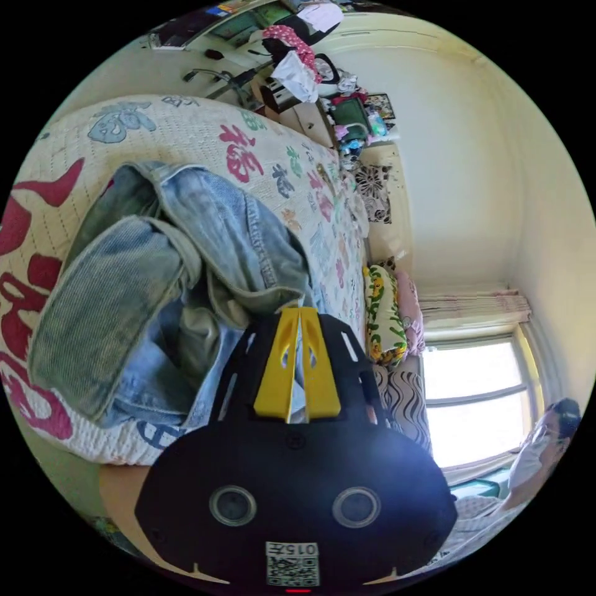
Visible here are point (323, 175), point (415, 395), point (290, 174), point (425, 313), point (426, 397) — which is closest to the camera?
point (290, 174)

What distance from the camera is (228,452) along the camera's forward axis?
4.0cm

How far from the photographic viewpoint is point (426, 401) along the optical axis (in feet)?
4.67

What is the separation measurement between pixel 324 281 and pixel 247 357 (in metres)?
0.47

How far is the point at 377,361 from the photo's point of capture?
1.54 meters

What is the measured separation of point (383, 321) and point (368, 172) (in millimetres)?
1446

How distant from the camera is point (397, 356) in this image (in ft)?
4.74

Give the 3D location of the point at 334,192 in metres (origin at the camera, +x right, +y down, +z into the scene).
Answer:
(0.186, -0.601, 0.827)

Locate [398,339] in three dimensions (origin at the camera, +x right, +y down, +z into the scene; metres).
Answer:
(0.834, 0.308, 1.330)

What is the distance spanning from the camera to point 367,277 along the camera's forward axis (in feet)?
5.09

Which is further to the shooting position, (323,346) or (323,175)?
(323,175)

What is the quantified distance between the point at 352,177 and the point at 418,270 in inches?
65.85

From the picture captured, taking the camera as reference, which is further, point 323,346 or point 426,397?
point 426,397

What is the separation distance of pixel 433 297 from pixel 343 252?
81.42 inches

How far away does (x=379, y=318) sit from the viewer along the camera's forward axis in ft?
4.81

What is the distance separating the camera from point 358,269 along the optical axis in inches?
51.31

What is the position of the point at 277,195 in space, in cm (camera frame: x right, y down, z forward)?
(-4.9, -23.0, 33.1)

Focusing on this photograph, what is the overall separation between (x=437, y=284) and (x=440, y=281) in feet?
0.23

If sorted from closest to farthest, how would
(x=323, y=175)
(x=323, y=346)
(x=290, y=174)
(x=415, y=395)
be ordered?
(x=323, y=346) < (x=290, y=174) < (x=323, y=175) < (x=415, y=395)

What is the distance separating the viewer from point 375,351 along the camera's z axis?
1.44 metres

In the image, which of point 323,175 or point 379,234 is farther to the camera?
point 379,234

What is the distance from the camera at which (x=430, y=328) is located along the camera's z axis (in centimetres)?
182.1

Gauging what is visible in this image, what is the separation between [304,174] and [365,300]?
128.7 centimetres
